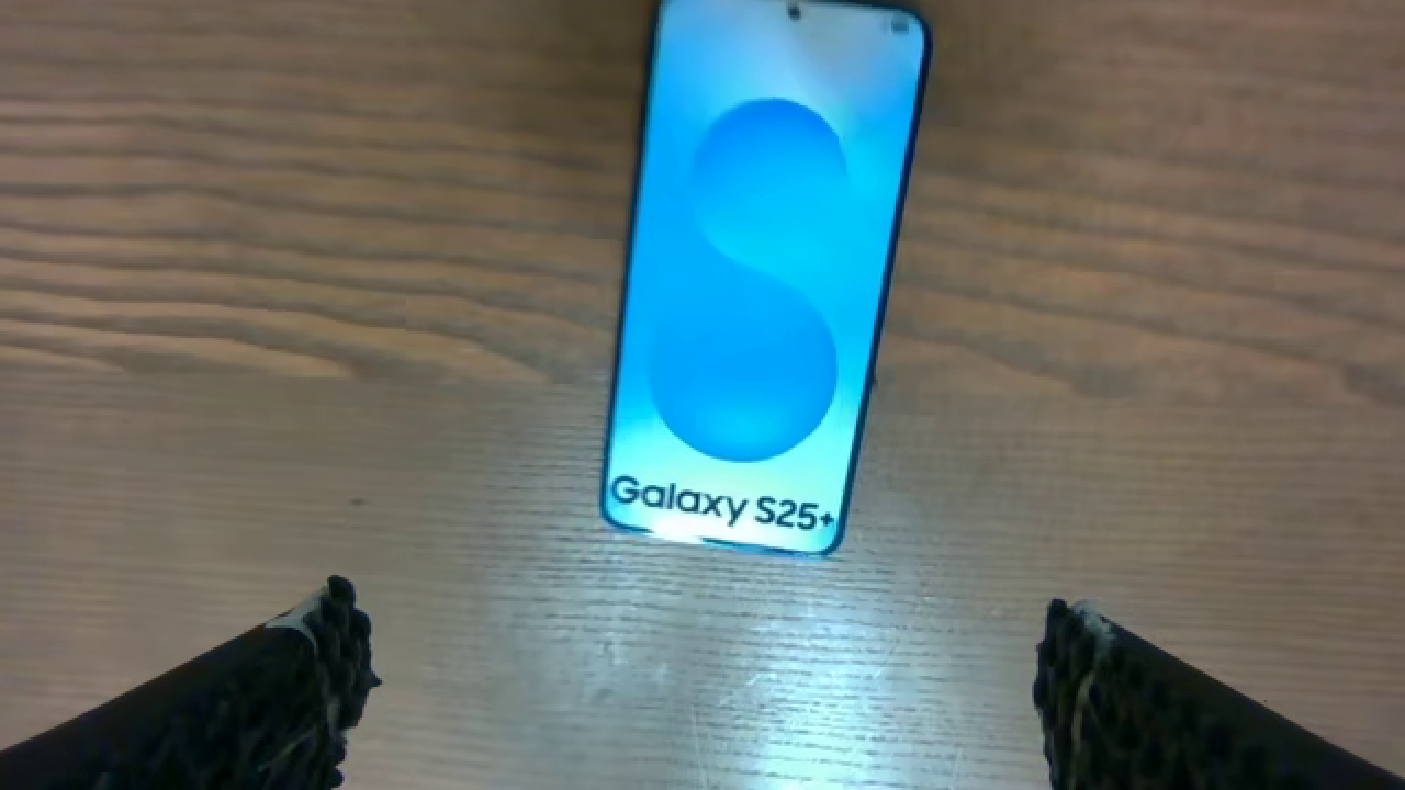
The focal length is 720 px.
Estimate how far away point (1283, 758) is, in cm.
6.1
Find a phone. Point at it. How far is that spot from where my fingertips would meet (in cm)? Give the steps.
Where the fingertips would meet: pixel (701, 648), depth ≈ 9.5 cm
Phone: pixel (782, 99), depth ≈ 19.2 cm
Forward = object depth − fingertip depth = 19.2 − 9.5 = 9.7 cm
Right of the fingertips ≈ 2.1 cm
Down from the fingertips ≈ -11.4 cm
Total distance = √(forward² + right² + down²) = √(9.7² + 2.1² + (-11.4)²) = 15.1 cm
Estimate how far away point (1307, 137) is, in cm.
19.7
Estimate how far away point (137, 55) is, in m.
0.204
